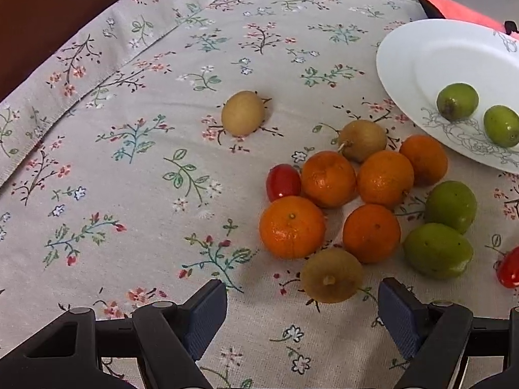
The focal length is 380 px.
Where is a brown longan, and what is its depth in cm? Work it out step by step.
Pixel: (332, 273)
Edge pixels: (310, 298), (352, 256)
Size in the image = √((352 − 310)² + (298 − 256)²) = 59 px
Actual size ≈ 2.8 cm
Depth = focal length × actual size / size in the image = 380 × 2.8 / 59 = 18.0 cm
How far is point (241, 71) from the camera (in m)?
0.288
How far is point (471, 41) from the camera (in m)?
0.331
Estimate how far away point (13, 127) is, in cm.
21.1
